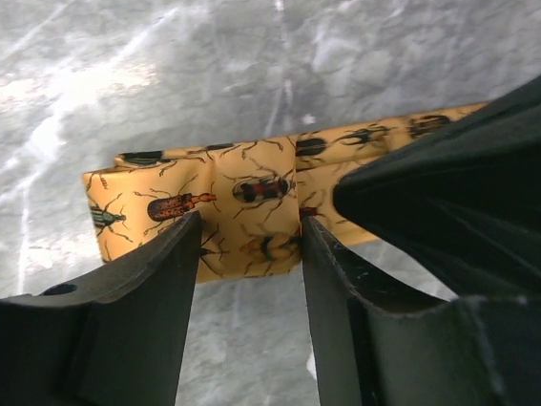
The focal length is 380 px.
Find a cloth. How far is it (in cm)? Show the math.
Location: (251, 190)
Opposite edges: (283, 137), (300, 261)
Size in pixels = sqrt((300 - 283)^2 + (261 - 137)^2) = 125 px
Actual size ≈ 5.0 cm
Distance = focal length * actual size / size in pixels = 380 * 5.0 / 125 = 15.2 cm
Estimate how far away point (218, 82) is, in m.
0.175
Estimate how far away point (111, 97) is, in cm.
16.7
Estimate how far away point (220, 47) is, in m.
0.172
